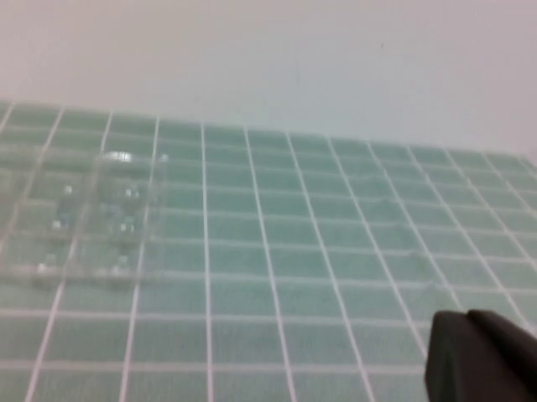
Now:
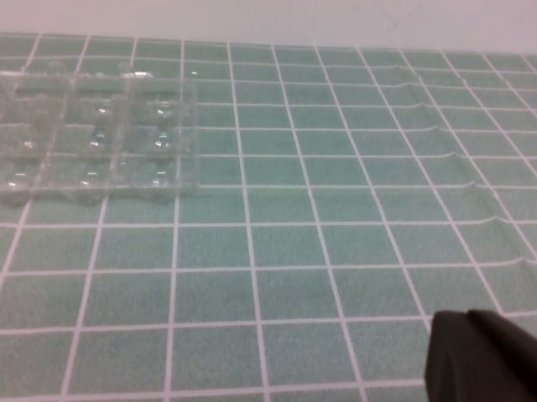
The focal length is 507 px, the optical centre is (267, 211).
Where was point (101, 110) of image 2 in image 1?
[68, 189]
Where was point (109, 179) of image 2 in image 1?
[68, 263]
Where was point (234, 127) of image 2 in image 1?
[202, 212]
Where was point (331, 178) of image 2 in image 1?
[294, 271]
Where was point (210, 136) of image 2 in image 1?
[176, 219]
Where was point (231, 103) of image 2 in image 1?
[200, 187]
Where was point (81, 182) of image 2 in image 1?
[39, 265]
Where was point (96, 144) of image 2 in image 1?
[59, 225]
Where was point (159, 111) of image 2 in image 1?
[127, 192]
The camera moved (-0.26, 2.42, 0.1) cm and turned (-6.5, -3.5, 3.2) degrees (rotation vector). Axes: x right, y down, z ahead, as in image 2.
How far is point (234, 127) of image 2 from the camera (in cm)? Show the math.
Match in image 1: (202, 212)
Lens distortion: small
With the camera's turn undone = (202, 212) rotated by (6.5, 3.5, -3.2) degrees = (232, 157)
Shift in y = 157 − 127 = 30 px
Pixels from centre = 157 − 211 = -54 px
Depth = (focal length × move down − pixels from centre × move ahead) / shift = (507 × 2.42 − (-54) × 0.1) / 30 = (1226.94 − (-5.4)) / 30 = 1232.34 / 30 = 41.1 cm
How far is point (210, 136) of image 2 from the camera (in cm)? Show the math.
Match in image 1: (176, 219)
Lens distortion: small
With the camera's turn undone = (176, 219) rotated by (6.5, 3.5, -3.2) degrees = (206, 166)
Shift in y = 166 − 136 = 30 px
Pixels from centre = 166 − 211 = -45 px
Depth = (focal length × move down − pixels from centre × move ahead) / shift = (507 × 2.42 − (-45) × 0.1) / 30 = (1226.94 − (-4.5)) / 30 = 1231.44 / 30 = 41.0 cm
